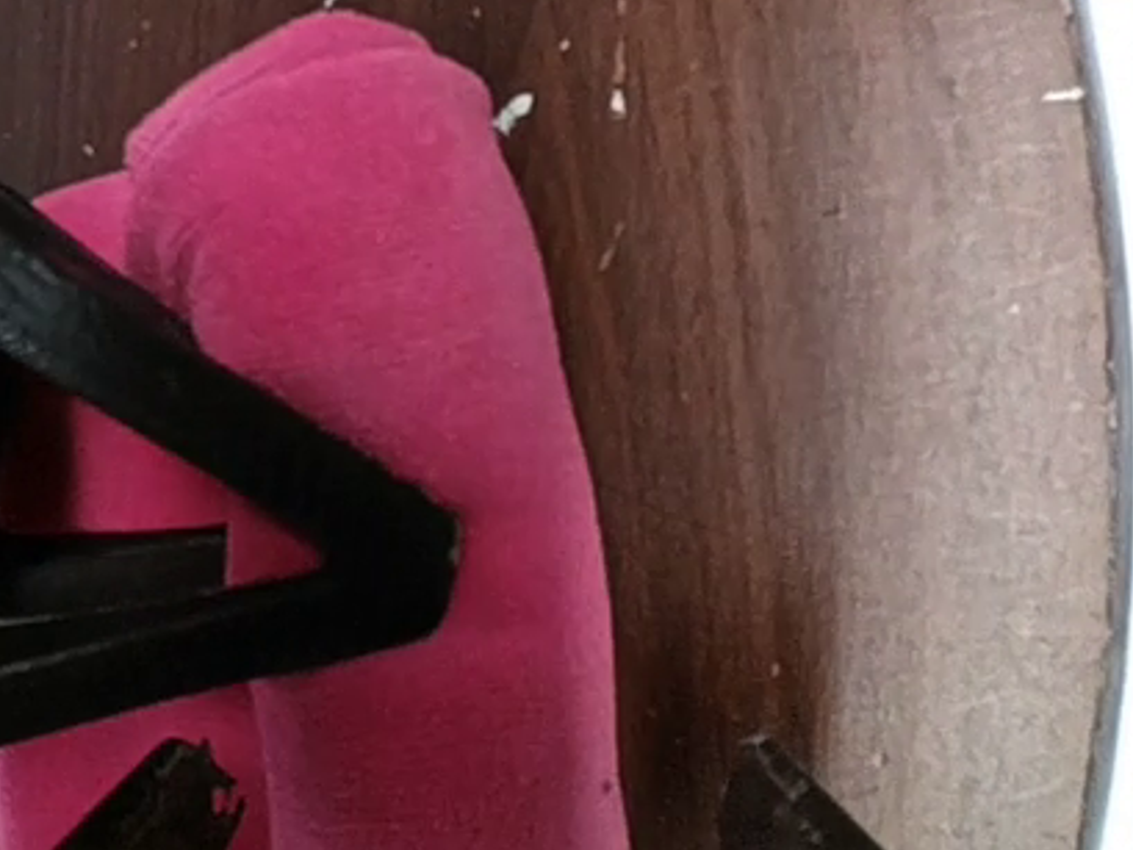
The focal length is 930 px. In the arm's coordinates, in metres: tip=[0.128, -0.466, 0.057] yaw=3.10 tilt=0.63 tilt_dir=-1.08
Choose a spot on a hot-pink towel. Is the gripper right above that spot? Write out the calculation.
Hot-pink towel: at (403, 452)
Where the gripper would land: (490, 769)
Error right in the picture ≈ -0.010 m
Error up in the picture ≈ 0.038 m
Picture right, in the arm's axes = (cos(yaw), sin(yaw)) = (cos(3.10), sin(3.10)) = (-0.999, 0.042)
Picture up, in the arm's axes = (-sin(yaw), cos(yaw)) = (-0.042, -0.999)
Move = error right · picture right + error up · picture up = -0.010 · (-0.999, 0.042) + 0.038 · (-0.042, -0.999) = (0.008, -0.038) m
Goal = tip + move = (0.128, -0.466) + (0.008, -0.038) = (0.136, -0.504) m
Distance to move = √(0.008² + (-0.038)²) = 0.039 m
Lined up (within 0.02 m)? 0.039 ≥ 0.02, so no
